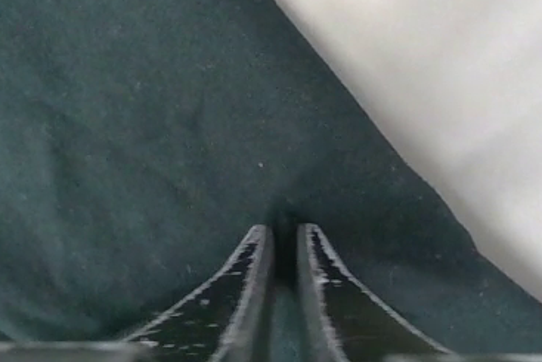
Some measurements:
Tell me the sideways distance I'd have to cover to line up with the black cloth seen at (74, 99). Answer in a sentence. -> The TCP must translate sideways to align with the black cloth, by 2.0 inches to the left.
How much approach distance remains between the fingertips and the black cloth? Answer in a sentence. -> Along the gripper's pointing direction, the black cloth lies ahead of the fingertips by 0.8 inches.
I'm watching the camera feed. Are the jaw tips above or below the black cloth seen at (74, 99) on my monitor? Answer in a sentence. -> The jaw tips appear below the black cloth seen at (74, 99) in the picture.
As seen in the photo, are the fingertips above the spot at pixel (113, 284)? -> Yes.
